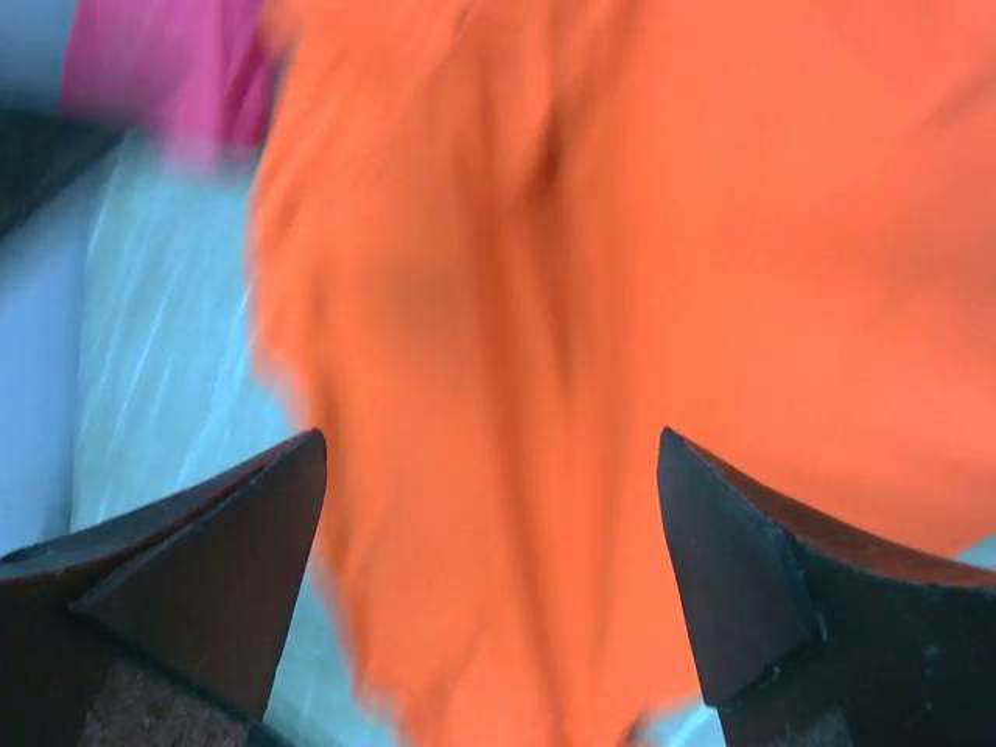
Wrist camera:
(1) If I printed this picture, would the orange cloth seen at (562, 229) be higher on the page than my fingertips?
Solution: Yes.
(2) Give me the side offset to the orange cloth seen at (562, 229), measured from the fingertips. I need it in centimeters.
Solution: 3.3 cm right, more or less.
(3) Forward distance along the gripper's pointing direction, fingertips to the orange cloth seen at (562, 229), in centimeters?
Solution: About 20.0 cm, forward only.
